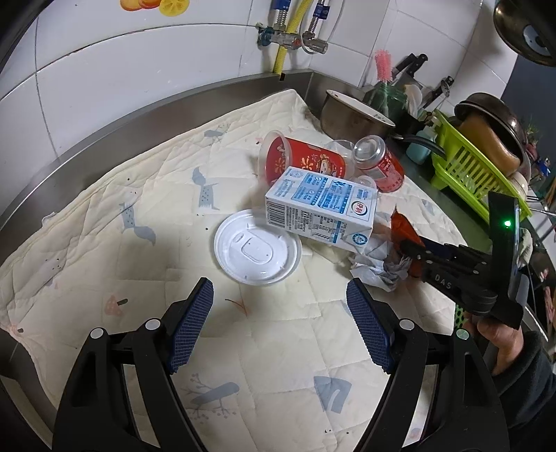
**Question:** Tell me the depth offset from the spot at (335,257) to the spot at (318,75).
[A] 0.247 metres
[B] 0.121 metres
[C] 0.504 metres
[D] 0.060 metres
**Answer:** A

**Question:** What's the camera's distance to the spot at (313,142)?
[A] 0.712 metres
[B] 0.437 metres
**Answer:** B

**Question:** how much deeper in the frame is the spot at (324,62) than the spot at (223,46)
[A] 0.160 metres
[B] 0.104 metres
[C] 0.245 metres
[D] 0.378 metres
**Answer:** C

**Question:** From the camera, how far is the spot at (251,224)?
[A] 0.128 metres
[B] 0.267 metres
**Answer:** B

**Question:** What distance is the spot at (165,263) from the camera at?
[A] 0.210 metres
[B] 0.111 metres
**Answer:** A

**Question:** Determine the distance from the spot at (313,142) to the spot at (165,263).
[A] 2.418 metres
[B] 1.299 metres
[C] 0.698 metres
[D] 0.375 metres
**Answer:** D

